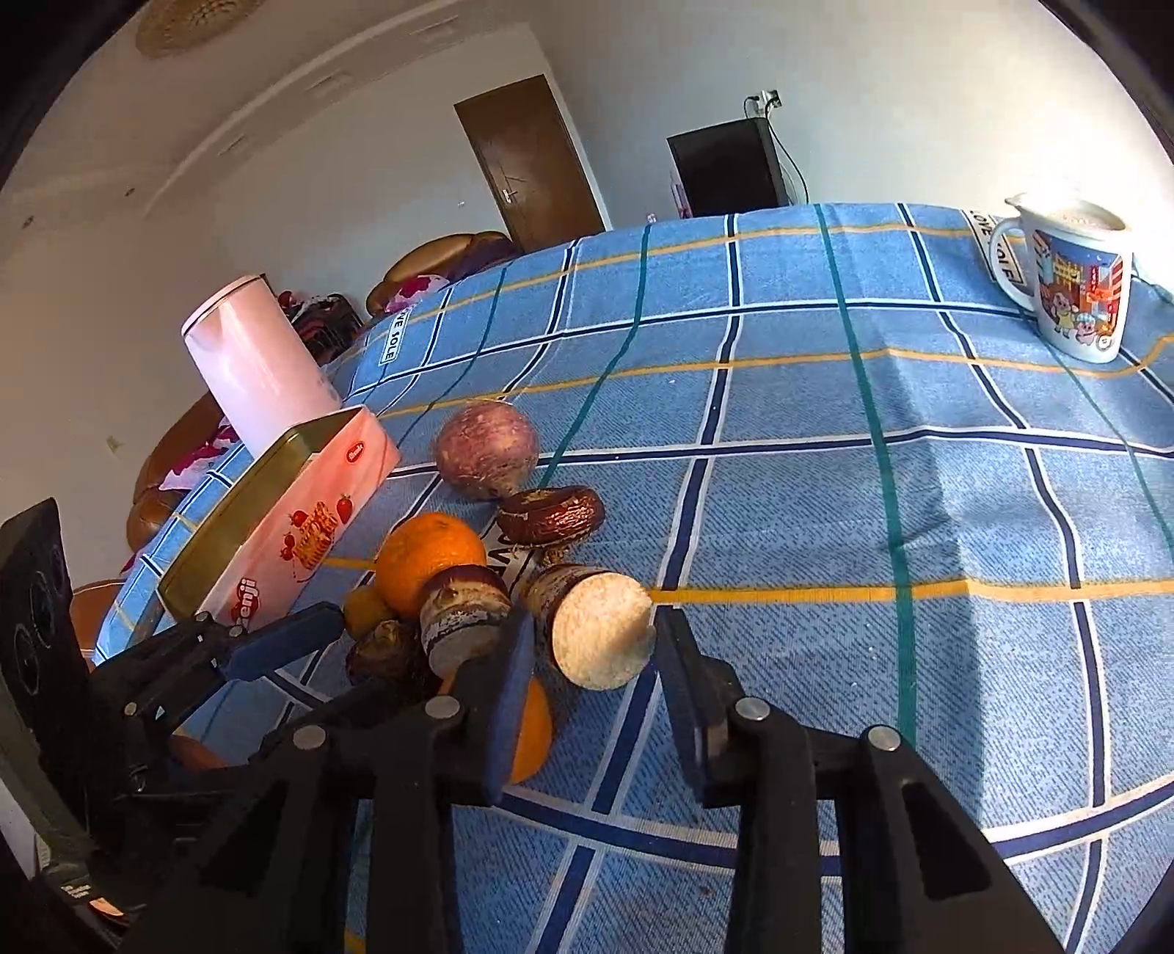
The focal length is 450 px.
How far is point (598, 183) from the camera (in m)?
3.44
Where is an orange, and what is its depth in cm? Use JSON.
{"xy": [425, 544], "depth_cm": 16.3}
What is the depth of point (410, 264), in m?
3.23
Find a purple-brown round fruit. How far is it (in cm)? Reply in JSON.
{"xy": [486, 448], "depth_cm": 19.5}
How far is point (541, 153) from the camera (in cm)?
322.8
